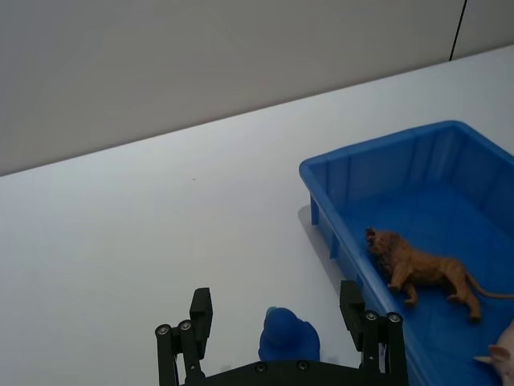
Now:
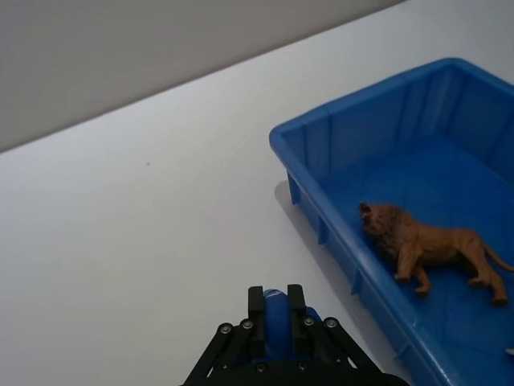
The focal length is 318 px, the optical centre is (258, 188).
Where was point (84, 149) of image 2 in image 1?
[143, 161]
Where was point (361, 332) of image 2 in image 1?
hidden
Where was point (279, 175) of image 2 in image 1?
[303, 201]
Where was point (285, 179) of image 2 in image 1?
[308, 204]
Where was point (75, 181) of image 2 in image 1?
[134, 186]
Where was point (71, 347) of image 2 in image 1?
[124, 314]
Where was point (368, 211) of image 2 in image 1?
[372, 234]
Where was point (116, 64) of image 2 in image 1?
[178, 96]
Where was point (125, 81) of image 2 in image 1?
[182, 110]
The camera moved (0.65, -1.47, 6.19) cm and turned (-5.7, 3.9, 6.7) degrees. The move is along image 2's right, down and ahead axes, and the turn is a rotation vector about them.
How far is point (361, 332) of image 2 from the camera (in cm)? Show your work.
Same point in image 1: hidden, so can't triangulate
Depth: about 20.2 cm
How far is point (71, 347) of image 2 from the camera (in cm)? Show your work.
Same point in image 1: (124, 314)
Lens distortion: small
With the camera's turn undone = (124, 314) rotated by (5.7, -3.9, -6.7) degrees = (117, 298)
Disparity in y = 298 - 347 = -49 px
Pixels from centre = 298 - 188 = 110 px
Depth = (focal length * move down - pixels from centre * move ahead) / disparity = (318 * (-1.47) - 110 * 6.19) / (-49) = (-467.46 - 680.9) / (-49) = -1148.36 / (-49) = 23.4 cm
